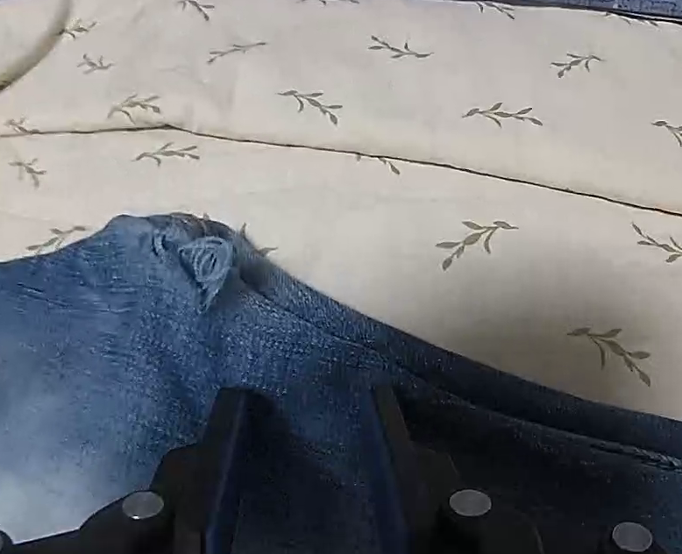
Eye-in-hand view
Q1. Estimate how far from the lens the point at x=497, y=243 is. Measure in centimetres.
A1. 15.7 cm

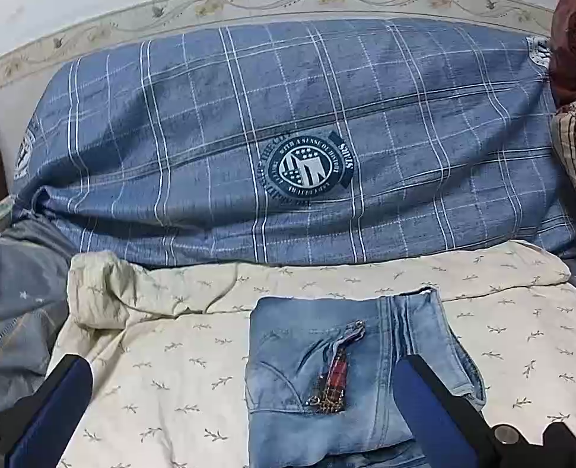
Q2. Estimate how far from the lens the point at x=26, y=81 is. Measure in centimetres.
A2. 77.8 cm

